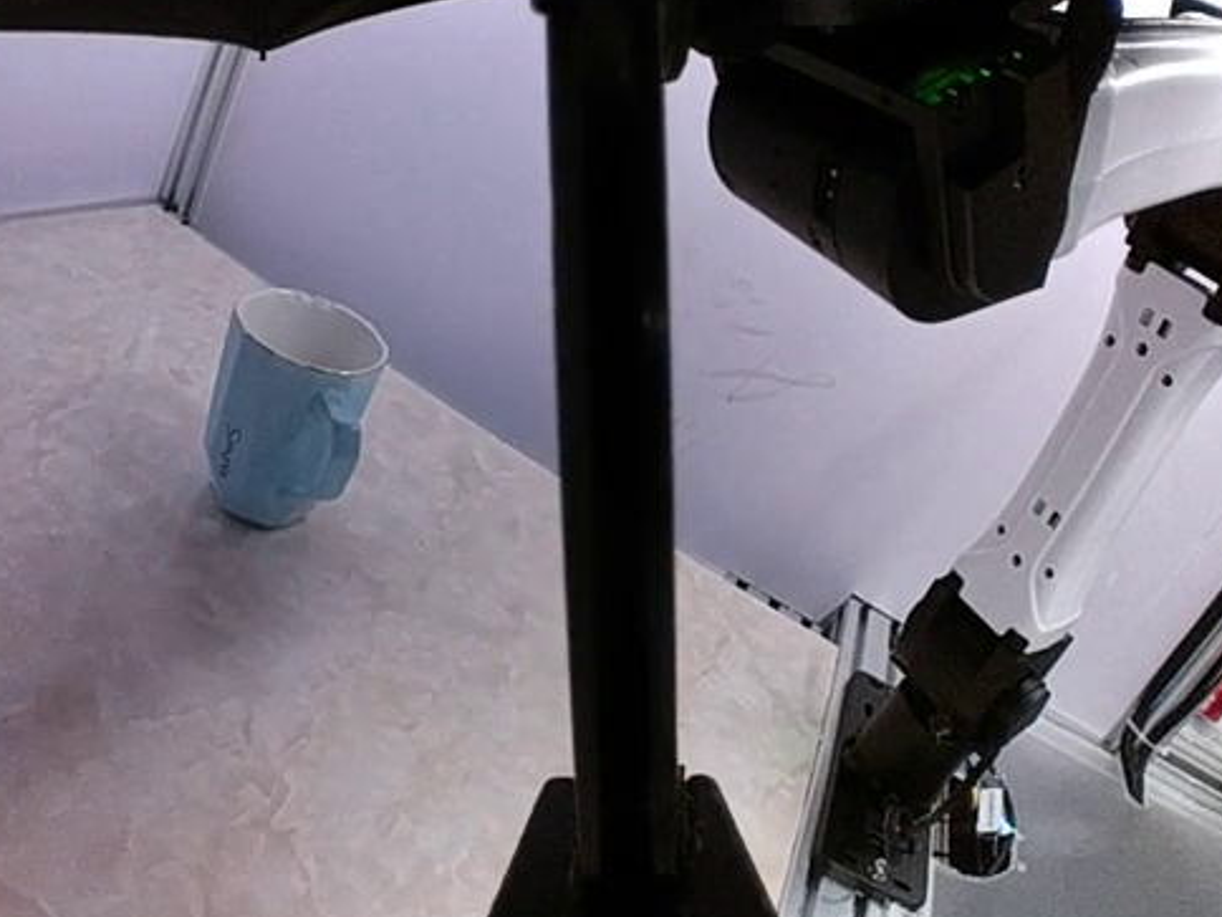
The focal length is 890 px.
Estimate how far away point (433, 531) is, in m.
0.53
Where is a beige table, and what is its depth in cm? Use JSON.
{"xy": [112, 723], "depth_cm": 30.2}
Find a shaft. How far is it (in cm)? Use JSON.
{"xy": [609, 397], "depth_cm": 5.9}
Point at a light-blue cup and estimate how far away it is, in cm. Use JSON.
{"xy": [291, 410], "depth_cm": 41.0}
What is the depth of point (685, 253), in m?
0.68
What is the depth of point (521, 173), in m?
0.71
